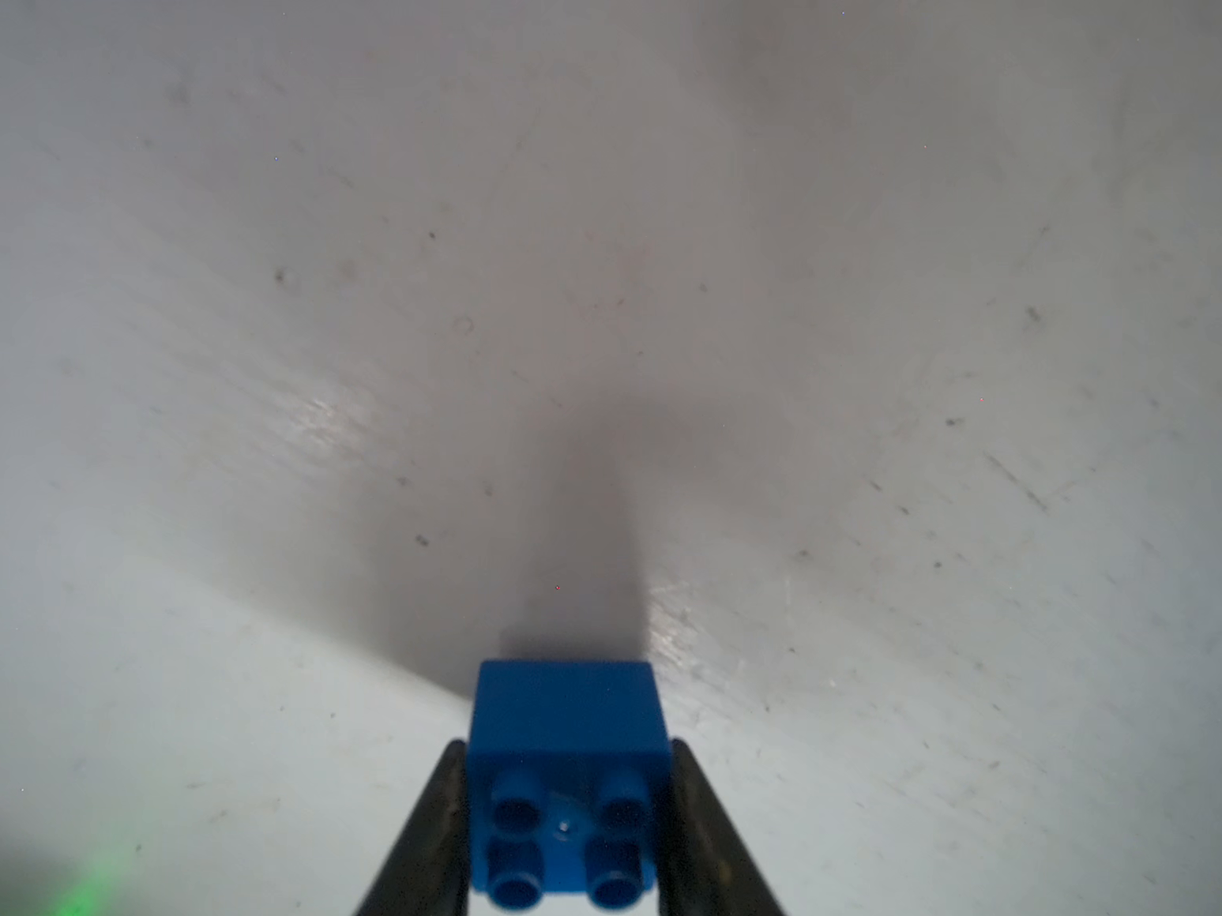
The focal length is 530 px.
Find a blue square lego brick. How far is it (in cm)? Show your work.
Position in the image: (569, 748)
Opposite edges: (468, 785), (667, 785)
Apparent span = 667 − 468 = 199 px
Physical span ≈ 3.0 cm
Distance = focal length × physical span / apparent span = 530 × 3.0 / 199 = 8.0 cm
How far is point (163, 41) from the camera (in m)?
0.068
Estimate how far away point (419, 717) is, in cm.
10.8
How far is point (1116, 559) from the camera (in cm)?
10.0
